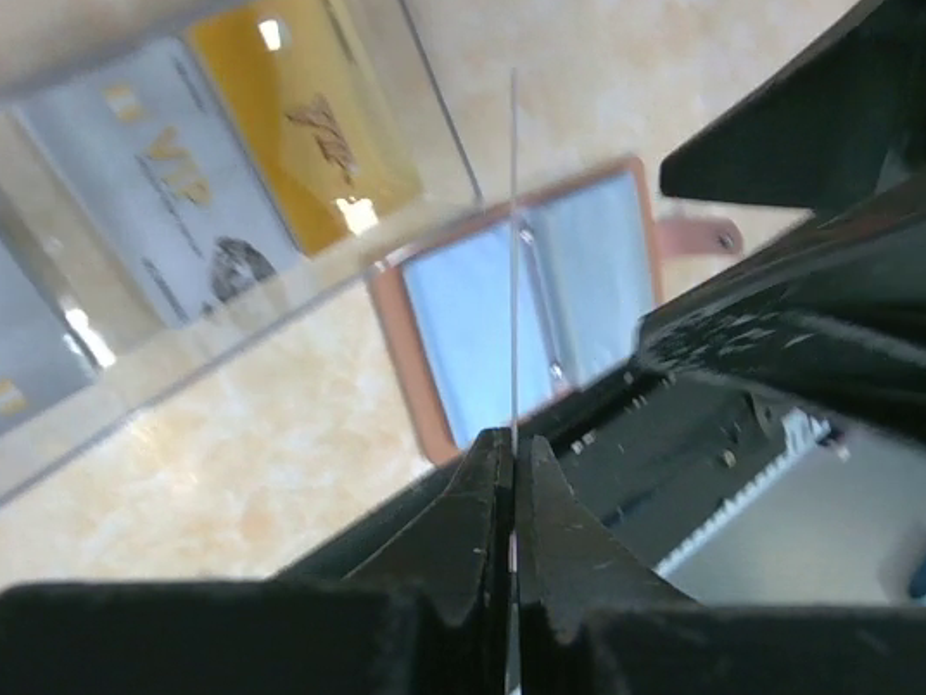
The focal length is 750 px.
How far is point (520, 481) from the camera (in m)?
0.114
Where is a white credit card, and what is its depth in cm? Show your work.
Location: (130, 125)
Opposite edges: (98, 70), (224, 301)
Span in the image = √((224 − 98)² + (301 − 70)²) = 263 px
Real span ≈ 8.5 cm
Depth = focal length × real span / span in the image = 750 × 8.5 / 263 = 24.2 cm
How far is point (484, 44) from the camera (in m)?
0.322
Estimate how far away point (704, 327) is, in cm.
16.1
